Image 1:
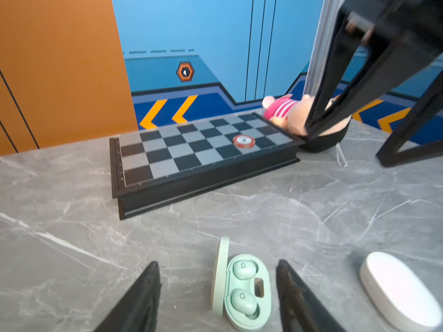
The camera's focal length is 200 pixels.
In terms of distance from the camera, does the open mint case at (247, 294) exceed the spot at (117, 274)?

No.

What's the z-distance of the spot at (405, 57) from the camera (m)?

0.087 m.

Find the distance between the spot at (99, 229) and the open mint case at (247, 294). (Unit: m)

0.192 m.

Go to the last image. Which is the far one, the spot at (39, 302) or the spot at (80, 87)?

The spot at (80, 87).

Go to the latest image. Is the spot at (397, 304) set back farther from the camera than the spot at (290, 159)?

No.

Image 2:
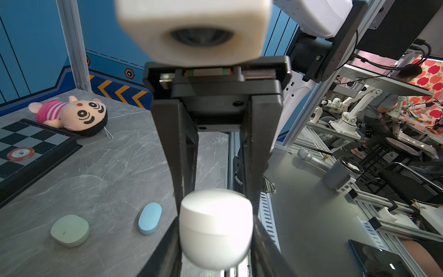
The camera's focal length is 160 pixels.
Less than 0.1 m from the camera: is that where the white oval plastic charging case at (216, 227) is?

Yes.

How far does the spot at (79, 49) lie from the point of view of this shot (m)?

0.651 m.

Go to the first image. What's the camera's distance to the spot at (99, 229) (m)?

0.245 m.

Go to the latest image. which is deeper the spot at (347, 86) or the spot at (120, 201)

The spot at (347, 86).

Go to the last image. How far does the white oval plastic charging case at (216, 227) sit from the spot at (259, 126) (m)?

0.058 m.

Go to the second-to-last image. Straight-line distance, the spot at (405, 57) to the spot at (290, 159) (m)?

0.288 m.

